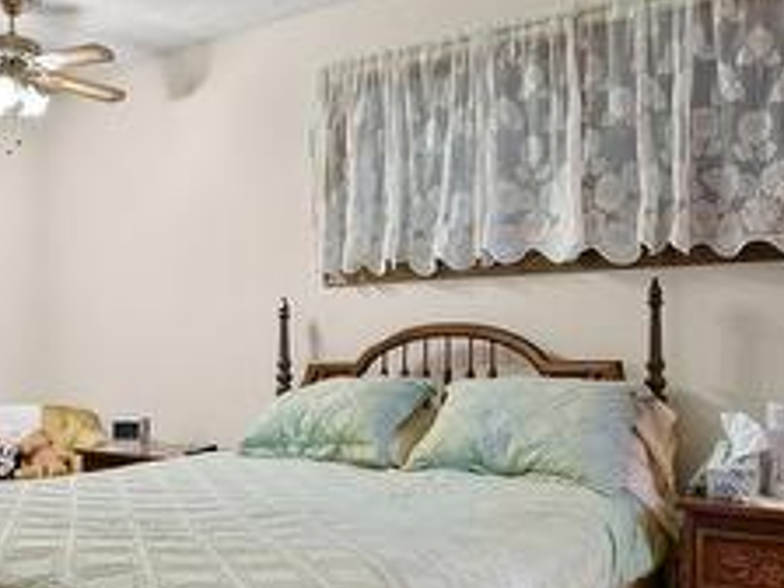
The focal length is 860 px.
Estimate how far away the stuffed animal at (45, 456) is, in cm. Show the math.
Edge pixels: (18, 457), (75, 457)
True size ~ 30.2 cm
Apparent size = 75 - 18 = 57 px
Depth = focal length * true size / apparent size = 860 * 30.2 / 57 = 455.6 cm
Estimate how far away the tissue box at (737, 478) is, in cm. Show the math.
Edge pixels: (704, 479), (761, 478)
True size ~ 16.7 cm
Apparent size = sqrt((761 - 704)**2 + (479 - 478)**2) = 57 px
Depth = focal length * true size / apparent size = 860 * 16.7 / 57 = 252.0 cm
